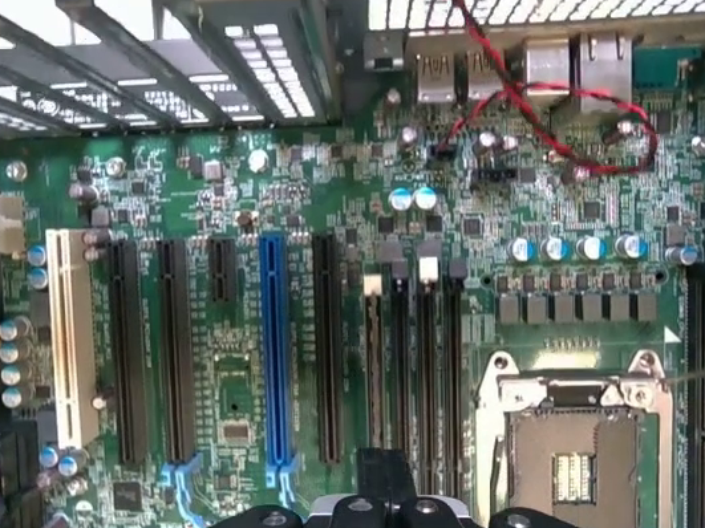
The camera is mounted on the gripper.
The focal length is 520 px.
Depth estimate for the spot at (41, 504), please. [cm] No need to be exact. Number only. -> 21
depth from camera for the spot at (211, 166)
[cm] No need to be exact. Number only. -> 21
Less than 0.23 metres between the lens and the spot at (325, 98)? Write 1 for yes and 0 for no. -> 1
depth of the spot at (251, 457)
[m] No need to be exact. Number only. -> 0.21
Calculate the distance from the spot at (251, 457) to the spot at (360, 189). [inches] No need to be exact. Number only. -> 5
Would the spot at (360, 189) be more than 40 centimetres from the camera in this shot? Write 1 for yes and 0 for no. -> 0
